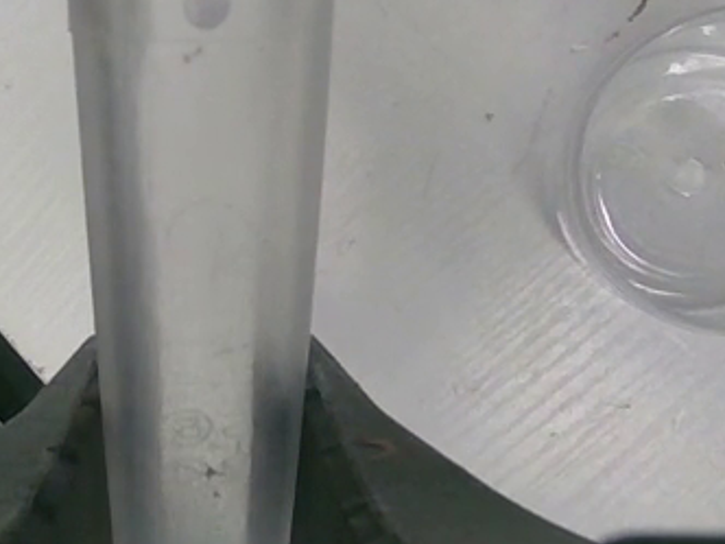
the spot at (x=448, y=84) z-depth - 31 cm
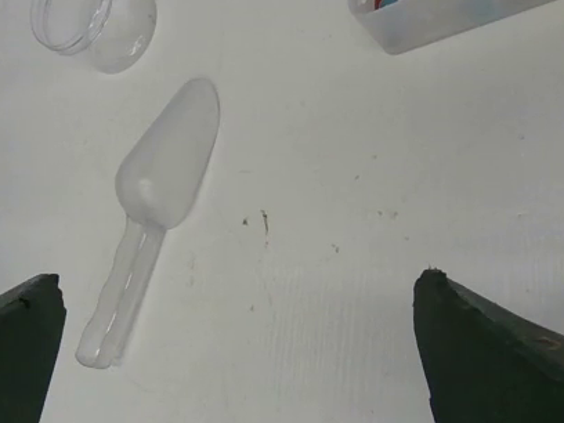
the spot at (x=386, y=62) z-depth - 39 cm
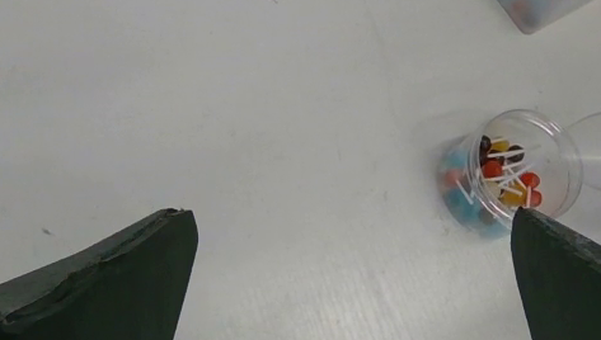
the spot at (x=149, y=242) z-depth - 12 cm
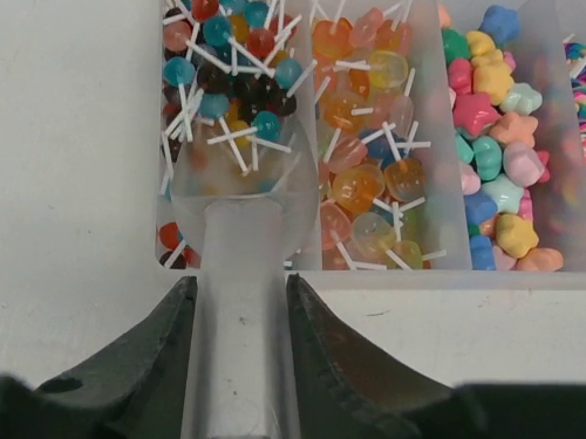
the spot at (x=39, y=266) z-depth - 25 cm
